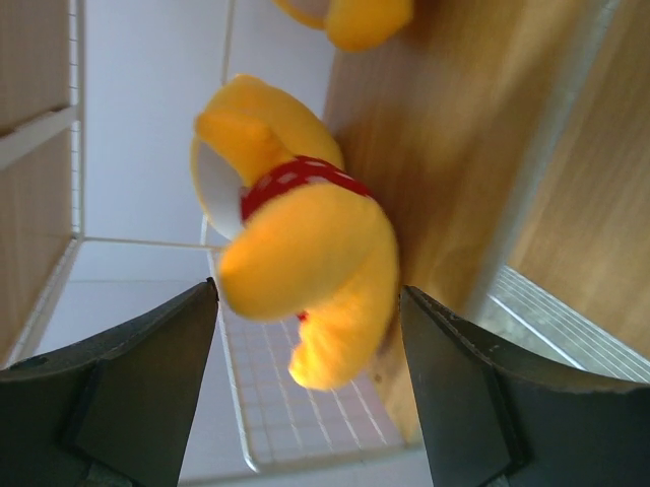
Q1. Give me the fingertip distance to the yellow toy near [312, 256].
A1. Something like 2.1cm.

